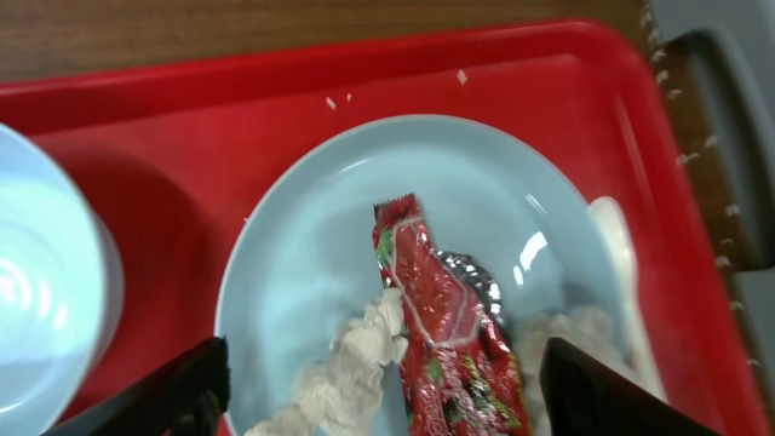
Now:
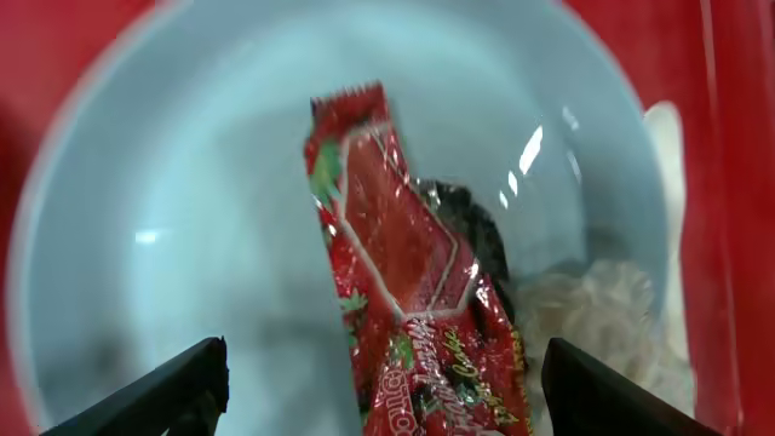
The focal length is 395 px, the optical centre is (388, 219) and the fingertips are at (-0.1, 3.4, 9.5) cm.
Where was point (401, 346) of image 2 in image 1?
[433, 367]
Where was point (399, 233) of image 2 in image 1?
[428, 286]
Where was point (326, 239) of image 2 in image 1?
[389, 285]
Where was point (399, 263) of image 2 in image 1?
[429, 307]
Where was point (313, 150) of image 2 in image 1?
[377, 234]
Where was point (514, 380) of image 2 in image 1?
[515, 392]
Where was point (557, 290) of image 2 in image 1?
[541, 324]
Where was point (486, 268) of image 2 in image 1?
[488, 309]
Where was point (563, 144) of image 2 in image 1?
[538, 227]
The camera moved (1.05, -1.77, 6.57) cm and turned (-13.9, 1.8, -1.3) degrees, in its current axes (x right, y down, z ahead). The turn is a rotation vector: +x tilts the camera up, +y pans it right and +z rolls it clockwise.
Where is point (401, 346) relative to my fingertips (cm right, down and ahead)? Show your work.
Match in image 1: (433, 367)
Lens distortion: small
With the camera's turn undone = (433, 367) rotated by (13.9, -1.8, 1.3) degrees = (416, 265)
Parallax in y = 265 − 346 = -81 px
Pixels from centre = 265 − 219 = 46 px
Depth = (focal length × move down − pixels from centre × move ahead) / parallax = (395 × (-1.77) − 46 × 6.57) / (-81) = (-699.15 − 302.22) / (-81) = -1001.37 / (-81) = 12.4 cm
Right of the camera = (x − centre x) × depth / focal length = (401 − 388) × 12.4 / 395 = 0.4 cm
Down from the camera = (y − centre y) × depth / focal length = (346 − 219) × 12.4 / 395 = 4.0 cm
Offset = (right, down, depth) − fingertips = (0.4, 4.0, 12.4) − (-0.1, 3.4, 9.5) = (0.5, 0.6, 2.9) cm
Is that point where the fingertips would close? no
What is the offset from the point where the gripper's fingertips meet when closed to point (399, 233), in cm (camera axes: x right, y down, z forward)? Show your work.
Match in image 1: (428, 286)
Lens distortion: small
With the camera's turn undone = (428, 286) rotated by (13.9, -1.8, 1.3) degrees = (415, 190)
Parallax in y = 190 − 233 = -43 px
Pixels from centre = 190 − 219 = -29 px
Depth = (focal length × move down − pixels from centre × move ahead) / parallax = (395 × (-1.77) − (-29) × 6.57) / (-43) = (-699.15 − (-190.53)) / (-43) = -508.62 / (-43) = 11.8 cm
Right of the camera = (x − centre x) × depth / focal length = (399 − 388) × 11.8 / 395 = 0.3 cm
Down from the camera = (y − centre y) × depth / focal length = (233 − 219) × 11.8 / 395 = 0.4 cm
Offset = (right, down, depth) − fingertips = (0.3, 0.4, 11.8) − (-0.1, 3.4, 9.5) = (0.4, -3.0, 2.3) cm
Is that point where the fingertips would close? no
